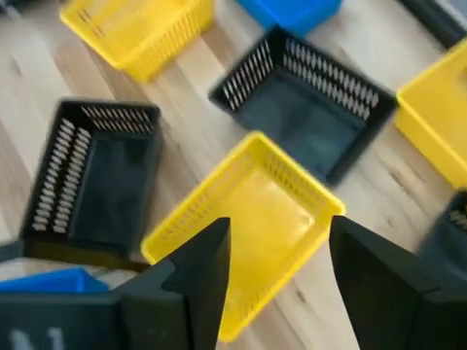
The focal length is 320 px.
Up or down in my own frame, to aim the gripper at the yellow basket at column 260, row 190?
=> down
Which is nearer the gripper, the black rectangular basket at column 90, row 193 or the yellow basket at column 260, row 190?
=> the yellow basket
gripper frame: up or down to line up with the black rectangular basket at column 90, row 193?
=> down
